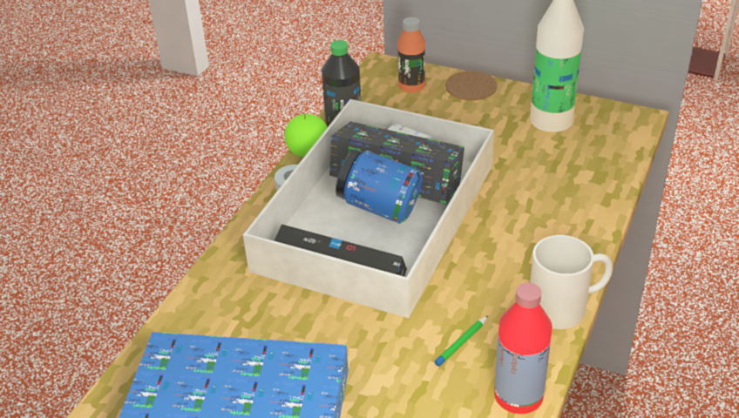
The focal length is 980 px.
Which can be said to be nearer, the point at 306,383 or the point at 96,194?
the point at 306,383

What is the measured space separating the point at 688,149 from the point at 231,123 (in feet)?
4.795

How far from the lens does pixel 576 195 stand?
5.228 feet

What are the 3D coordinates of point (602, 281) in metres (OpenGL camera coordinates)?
(0.329, -0.103, -1.385)

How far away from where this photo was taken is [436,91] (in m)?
1.841

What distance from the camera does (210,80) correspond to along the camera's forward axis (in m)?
3.438

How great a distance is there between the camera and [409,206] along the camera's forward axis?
148.5 cm

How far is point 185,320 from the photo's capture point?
4.625 ft

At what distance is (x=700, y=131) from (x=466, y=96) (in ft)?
5.101

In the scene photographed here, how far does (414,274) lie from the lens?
137.2cm

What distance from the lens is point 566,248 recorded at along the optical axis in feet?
4.513

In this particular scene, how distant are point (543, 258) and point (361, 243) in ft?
0.958

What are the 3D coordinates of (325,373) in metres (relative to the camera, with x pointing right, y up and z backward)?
(-0.056, -0.211, -1.257)

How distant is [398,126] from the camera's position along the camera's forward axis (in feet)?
5.362

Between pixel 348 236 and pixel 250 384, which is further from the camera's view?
pixel 348 236

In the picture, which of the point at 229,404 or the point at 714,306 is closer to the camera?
the point at 229,404

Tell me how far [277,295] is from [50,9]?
2.843 m
